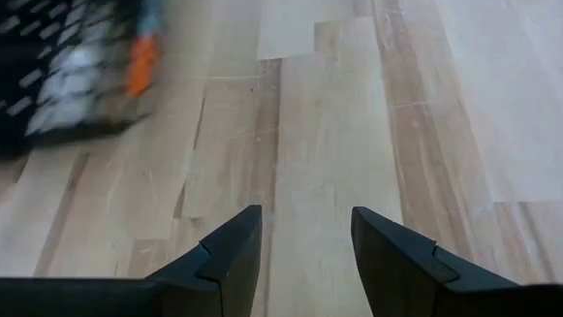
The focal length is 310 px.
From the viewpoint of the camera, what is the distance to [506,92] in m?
0.184

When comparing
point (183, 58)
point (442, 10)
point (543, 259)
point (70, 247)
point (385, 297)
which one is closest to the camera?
point (385, 297)

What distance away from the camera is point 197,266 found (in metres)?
0.064

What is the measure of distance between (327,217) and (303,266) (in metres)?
0.028

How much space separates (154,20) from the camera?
278mm

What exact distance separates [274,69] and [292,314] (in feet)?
0.528

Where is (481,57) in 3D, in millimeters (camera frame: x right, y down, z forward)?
(126, -63, 199)

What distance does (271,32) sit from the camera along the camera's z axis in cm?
24.8

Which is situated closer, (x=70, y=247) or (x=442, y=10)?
(x=70, y=247)

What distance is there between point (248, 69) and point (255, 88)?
0.020 meters

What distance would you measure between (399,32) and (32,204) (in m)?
0.283

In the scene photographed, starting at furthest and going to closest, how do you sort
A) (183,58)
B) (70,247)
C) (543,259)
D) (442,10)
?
(183,58), (442,10), (70,247), (543,259)

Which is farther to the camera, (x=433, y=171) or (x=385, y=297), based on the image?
(x=433, y=171)

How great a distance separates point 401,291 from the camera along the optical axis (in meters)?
0.071

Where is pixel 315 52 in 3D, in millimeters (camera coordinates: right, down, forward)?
(24, -76, 228)

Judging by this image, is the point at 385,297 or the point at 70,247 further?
the point at 70,247

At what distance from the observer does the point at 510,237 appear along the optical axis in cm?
14.7

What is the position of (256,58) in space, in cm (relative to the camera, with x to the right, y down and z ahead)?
(-1.9, -7.5, 23.8)

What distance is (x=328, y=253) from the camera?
0.160 meters

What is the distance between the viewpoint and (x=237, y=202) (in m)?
0.184

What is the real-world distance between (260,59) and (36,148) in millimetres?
185

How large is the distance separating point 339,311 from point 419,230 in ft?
0.185

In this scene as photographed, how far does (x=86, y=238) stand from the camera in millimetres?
192
